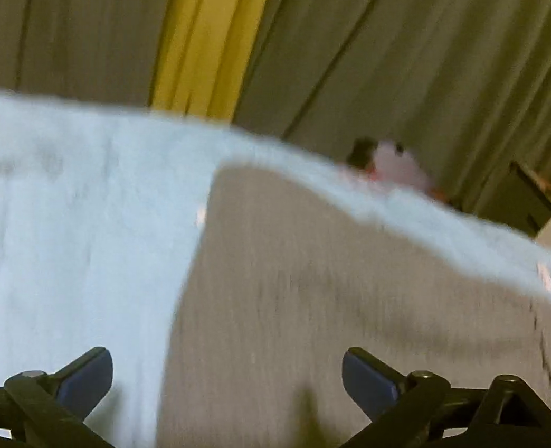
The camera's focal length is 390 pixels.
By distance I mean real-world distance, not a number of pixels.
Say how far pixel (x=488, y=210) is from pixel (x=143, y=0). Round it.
132 cm

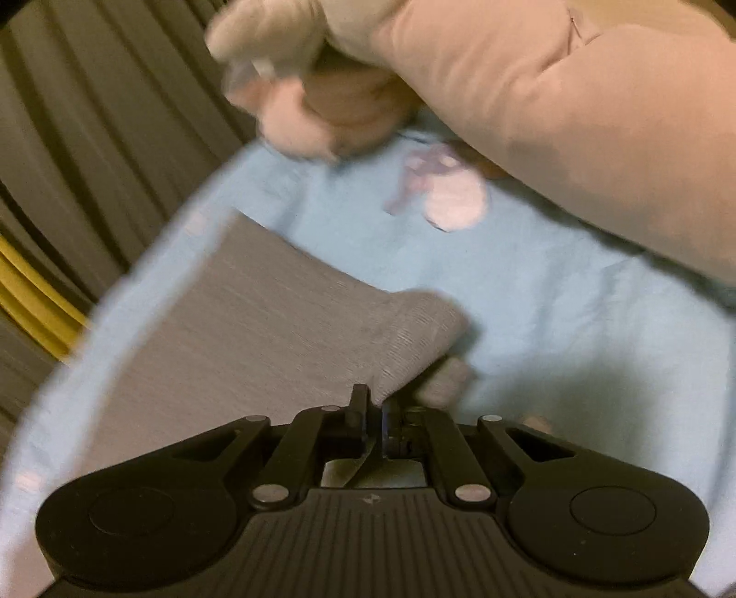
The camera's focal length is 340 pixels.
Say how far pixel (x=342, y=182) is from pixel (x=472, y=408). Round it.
26 cm

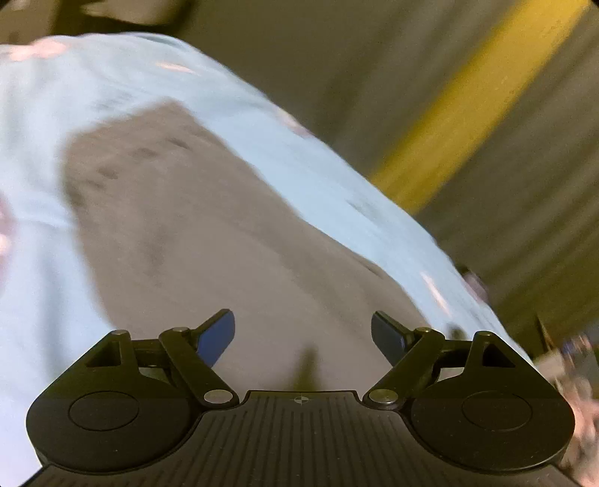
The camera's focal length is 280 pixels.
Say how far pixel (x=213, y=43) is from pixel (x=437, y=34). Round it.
104 cm

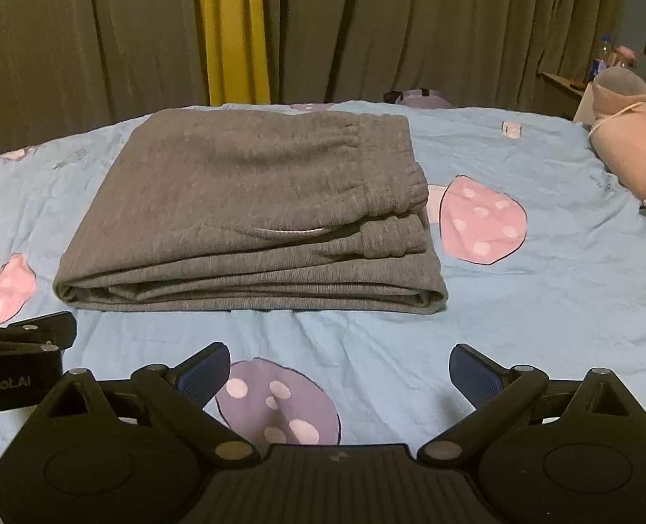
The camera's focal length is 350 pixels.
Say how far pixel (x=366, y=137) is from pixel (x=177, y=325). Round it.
22 cm

